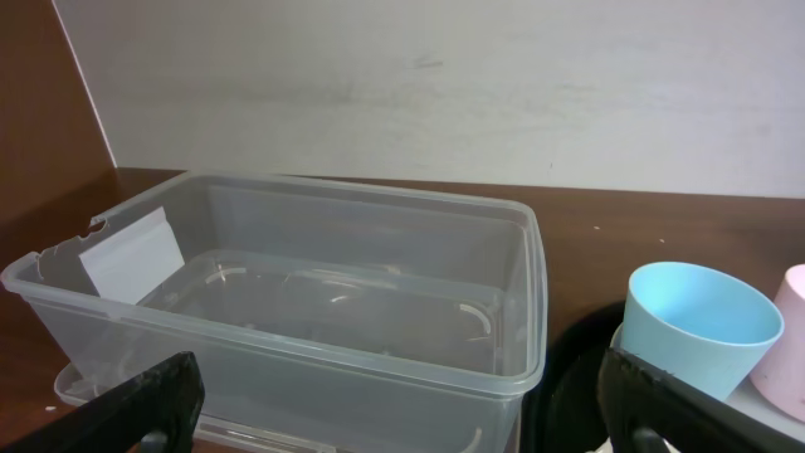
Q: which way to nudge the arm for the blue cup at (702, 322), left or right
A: For alignment with the blue cup at (702, 322), the direction of travel is right.
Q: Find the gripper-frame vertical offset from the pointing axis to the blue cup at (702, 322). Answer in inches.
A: For the arm to point straight at the blue cup at (702, 322), its up/down shift in the gripper's own frame is 4.2 inches down.
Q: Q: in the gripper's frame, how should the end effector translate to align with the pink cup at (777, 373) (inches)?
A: For a straight-on approach to the pink cup at (777, 373), shift the end effector 9.8 inches right and 5.2 inches down.
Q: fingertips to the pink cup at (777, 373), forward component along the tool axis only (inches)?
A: Moving straight along its axis, the tool tip reaches the level of the pink cup at (777, 373) after 5.0 inches.
